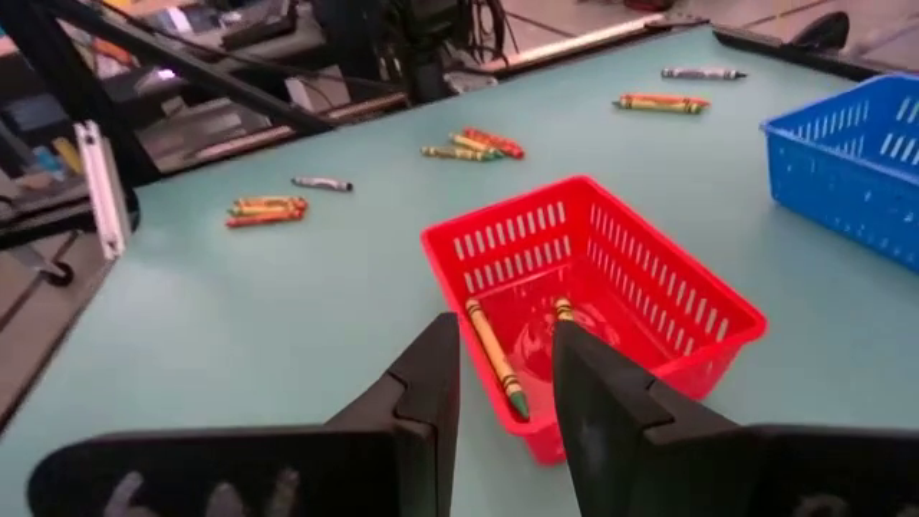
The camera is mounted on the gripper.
Choose right or left: where is the red basket located at (668, 287) relative to the red crayon located at (500, 144) in the photo?
A) left
B) right
B
In the image, does the red basket located at (668, 287) appear up or down from the red crayon located at (500, 144)?
A) up
B) down
B
Along the camera's depth axis, is the red basket located at (668, 287) closer or farther than the red crayon located at (500, 144)?
A) closer
B) farther
A
